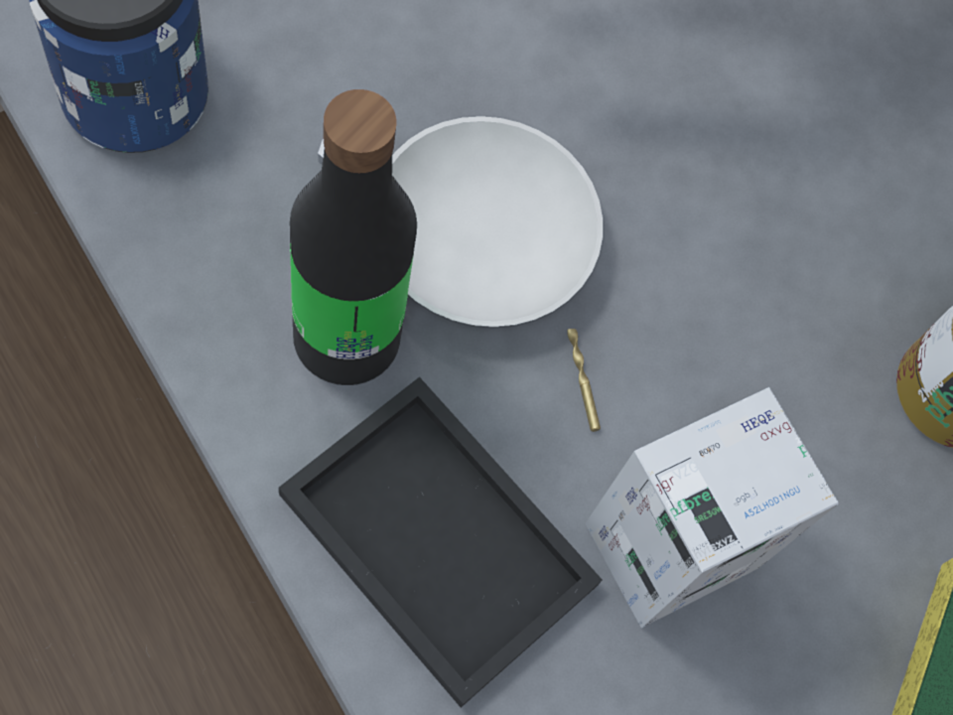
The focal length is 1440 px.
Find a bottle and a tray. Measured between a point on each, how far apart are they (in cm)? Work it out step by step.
Bottle: pixel (351, 246), depth ~ 64.9 cm
Tray: pixel (439, 539), depth ~ 76.4 cm
Offset in the image plane ~ 15.1 cm
Depth offset = 76.4 - 64.9 = 11.5 cm
Distance = sqrt(offset in the image plane**2 + depth offset**2) = sqrt(15.1**2 + 11.5**2) = 19.0 cm
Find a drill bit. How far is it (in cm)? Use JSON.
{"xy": [584, 382], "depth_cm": 80.4}
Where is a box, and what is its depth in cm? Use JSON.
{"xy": [707, 505], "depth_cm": 65.3}
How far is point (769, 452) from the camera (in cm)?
66.6
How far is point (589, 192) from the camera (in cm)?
81.9
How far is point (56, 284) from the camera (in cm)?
163.4
